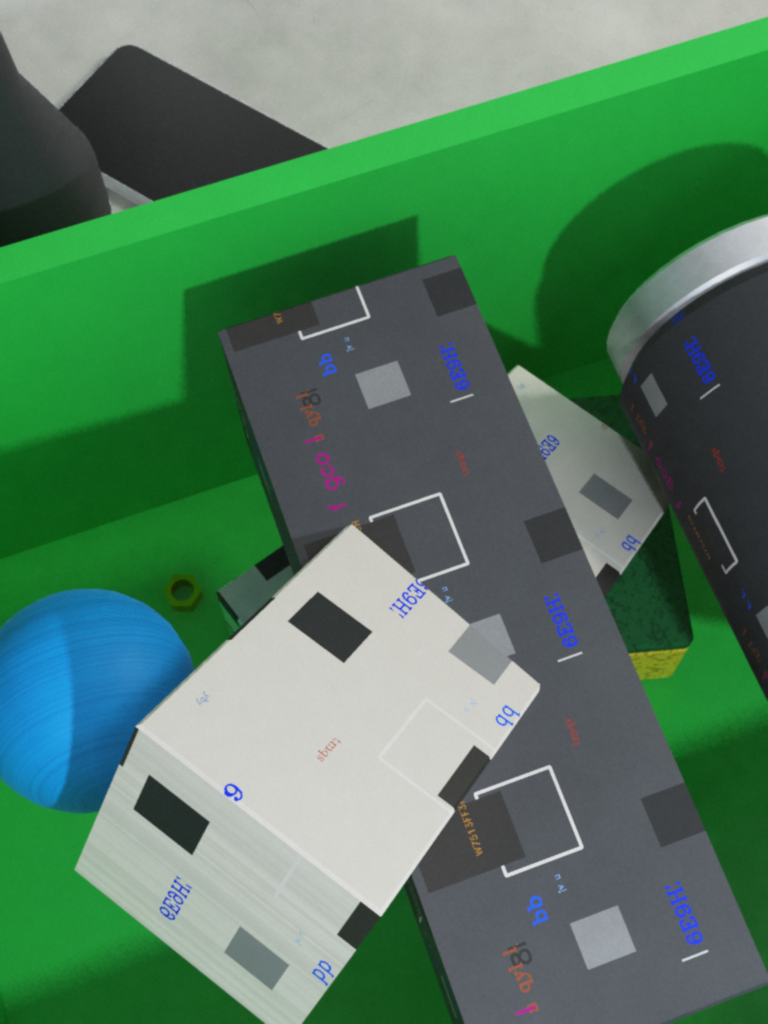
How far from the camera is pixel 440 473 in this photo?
1.227 feet

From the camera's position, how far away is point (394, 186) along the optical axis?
415mm

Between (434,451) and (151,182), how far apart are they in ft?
0.932

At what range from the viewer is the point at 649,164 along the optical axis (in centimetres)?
45.4

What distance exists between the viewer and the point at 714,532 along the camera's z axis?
384mm

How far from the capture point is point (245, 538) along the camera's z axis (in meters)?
0.539

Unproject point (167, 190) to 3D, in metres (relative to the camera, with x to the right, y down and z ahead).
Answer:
(-0.094, -0.140, 0.601)

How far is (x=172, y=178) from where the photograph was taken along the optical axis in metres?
0.603

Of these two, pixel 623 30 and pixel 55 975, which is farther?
pixel 623 30

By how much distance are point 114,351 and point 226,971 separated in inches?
7.91

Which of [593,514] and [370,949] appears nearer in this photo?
[593,514]

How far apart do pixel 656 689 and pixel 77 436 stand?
0.229 m

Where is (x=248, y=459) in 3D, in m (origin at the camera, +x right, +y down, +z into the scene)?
(-0.053, -0.020, 0.536)

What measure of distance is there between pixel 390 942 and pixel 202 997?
0.218 feet

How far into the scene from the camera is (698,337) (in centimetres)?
38.5

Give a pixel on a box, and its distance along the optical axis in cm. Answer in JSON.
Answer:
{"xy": [334, 743], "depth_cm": 31.6}

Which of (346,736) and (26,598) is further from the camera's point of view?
(26,598)

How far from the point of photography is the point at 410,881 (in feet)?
1.169
